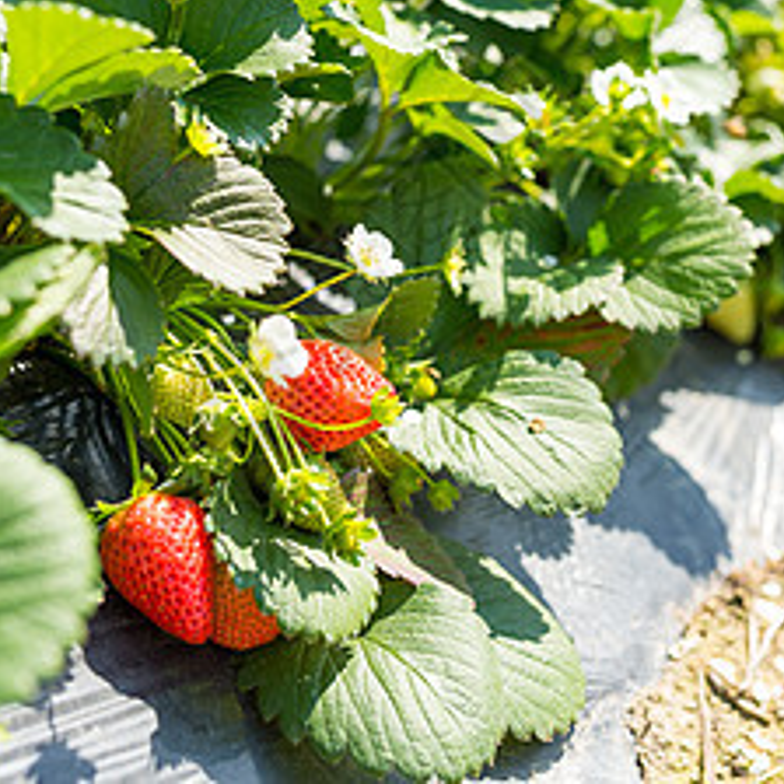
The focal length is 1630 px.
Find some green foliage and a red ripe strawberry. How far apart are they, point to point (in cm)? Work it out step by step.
Green foliage: at (523, 432), depth ≈ 45.6 cm
Red ripe strawberry: at (162, 565), depth ≈ 41.0 cm
Offset across the image ≈ 9.9 cm
Depth offset = 45.6 − 41.0 = 4.6 cm
Distance = √(offset across the image² + depth offset²) = √(9.9² + 4.6²) = 10.9 cm
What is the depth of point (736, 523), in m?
0.579
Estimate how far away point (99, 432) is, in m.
0.460
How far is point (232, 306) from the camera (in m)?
0.476
